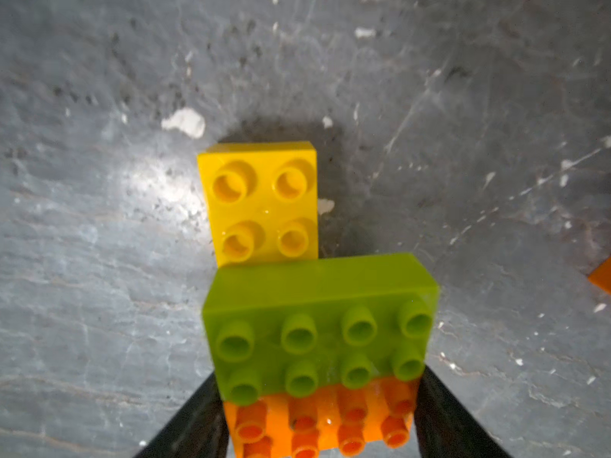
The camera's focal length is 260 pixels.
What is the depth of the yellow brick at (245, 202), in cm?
7.3
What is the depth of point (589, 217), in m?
0.11
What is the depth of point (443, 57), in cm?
8.2
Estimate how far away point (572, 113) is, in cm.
9.2
